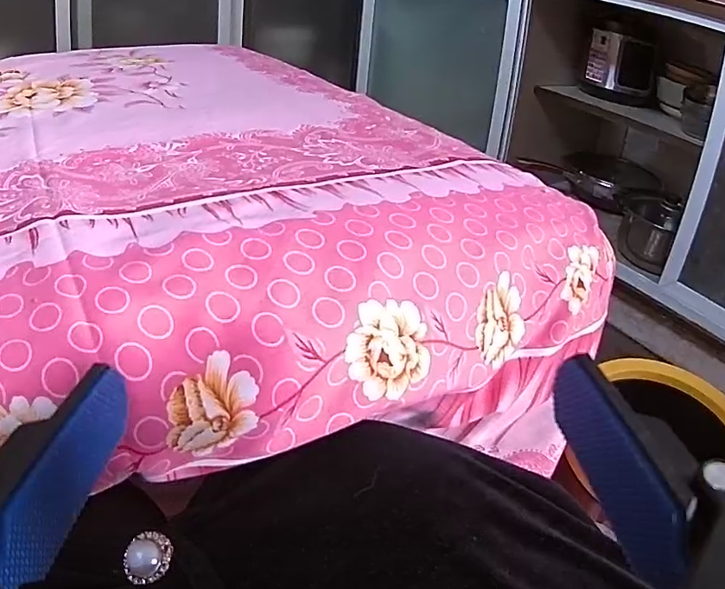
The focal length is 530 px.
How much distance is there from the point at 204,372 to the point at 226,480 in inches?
2.60

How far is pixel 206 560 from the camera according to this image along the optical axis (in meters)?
0.175

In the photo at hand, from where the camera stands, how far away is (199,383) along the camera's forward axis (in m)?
0.199

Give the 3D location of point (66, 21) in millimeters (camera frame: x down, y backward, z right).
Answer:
(-663, -1051, -750)

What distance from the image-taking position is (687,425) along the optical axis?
0.617 meters

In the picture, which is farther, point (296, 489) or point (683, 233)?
point (683, 233)

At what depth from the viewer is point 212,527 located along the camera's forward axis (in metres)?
0.195

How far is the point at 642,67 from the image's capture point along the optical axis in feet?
3.869

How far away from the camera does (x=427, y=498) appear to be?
21.3 centimetres

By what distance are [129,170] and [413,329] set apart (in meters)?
0.219

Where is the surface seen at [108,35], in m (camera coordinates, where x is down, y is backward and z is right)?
(-0.657, -1.147, -0.665)

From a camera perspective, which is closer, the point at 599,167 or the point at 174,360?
the point at 174,360

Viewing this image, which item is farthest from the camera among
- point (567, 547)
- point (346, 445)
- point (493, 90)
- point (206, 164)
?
point (493, 90)

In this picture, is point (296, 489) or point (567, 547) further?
point (296, 489)

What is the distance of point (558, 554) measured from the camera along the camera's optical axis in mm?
185

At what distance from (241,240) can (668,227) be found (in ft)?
3.707

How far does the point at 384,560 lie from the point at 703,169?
1026mm

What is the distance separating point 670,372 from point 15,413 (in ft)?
2.350

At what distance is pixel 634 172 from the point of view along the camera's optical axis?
4.705 ft

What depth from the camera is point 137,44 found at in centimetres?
120.7

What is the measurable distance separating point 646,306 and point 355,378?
104.4 centimetres

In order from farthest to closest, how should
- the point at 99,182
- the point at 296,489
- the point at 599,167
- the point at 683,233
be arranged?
1. the point at 599,167
2. the point at 683,233
3. the point at 99,182
4. the point at 296,489

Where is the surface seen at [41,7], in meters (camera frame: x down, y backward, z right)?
(-0.685, -0.997, -0.801)
